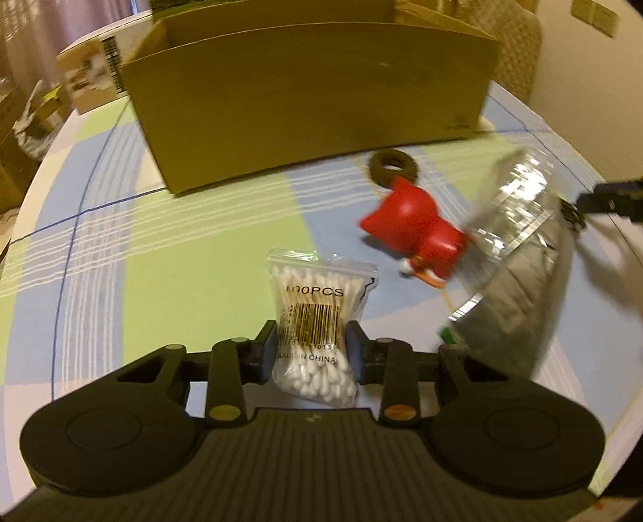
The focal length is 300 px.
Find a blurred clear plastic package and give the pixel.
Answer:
(518, 197)

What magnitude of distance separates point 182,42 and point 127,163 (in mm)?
173

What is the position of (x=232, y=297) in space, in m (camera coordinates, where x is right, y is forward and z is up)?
(-0.053, 0.191, -0.028)

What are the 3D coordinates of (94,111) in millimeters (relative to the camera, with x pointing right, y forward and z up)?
(-377, 371, 247)

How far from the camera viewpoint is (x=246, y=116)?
0.207 metres

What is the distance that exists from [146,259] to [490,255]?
0.770 ft

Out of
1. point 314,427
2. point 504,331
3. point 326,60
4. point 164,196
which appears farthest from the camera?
point 164,196

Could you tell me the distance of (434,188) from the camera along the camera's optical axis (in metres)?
0.252

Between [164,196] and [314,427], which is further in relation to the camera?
[164,196]

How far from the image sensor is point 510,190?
13.9 cm

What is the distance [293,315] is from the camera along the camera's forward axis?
0.459 ft

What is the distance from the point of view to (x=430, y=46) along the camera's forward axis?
0.627 ft

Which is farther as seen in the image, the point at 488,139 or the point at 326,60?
the point at 488,139

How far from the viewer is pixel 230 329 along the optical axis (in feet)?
0.582

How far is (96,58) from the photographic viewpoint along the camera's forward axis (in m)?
0.307

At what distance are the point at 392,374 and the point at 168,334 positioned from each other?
0.493 ft

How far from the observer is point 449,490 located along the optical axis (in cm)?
3.6

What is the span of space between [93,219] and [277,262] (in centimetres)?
21.5
